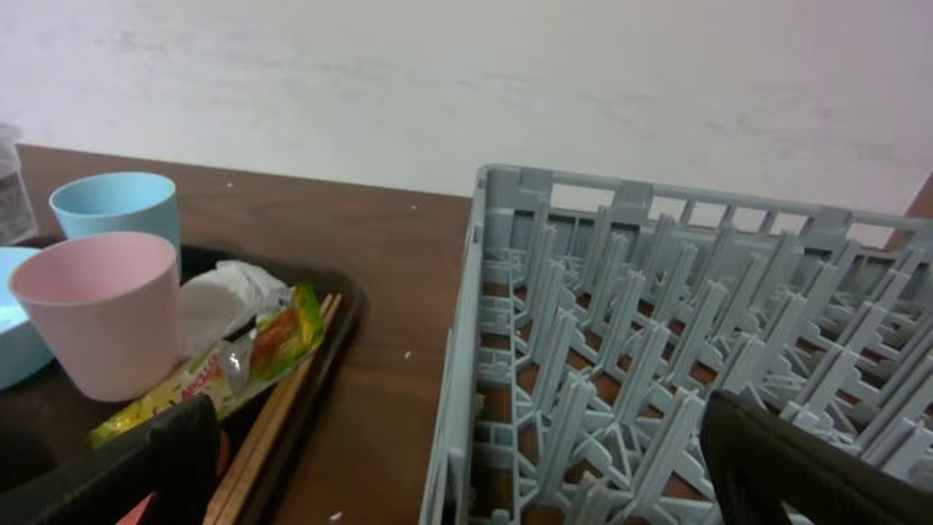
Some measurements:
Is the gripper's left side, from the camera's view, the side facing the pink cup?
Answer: yes
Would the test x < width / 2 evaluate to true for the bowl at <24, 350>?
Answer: yes
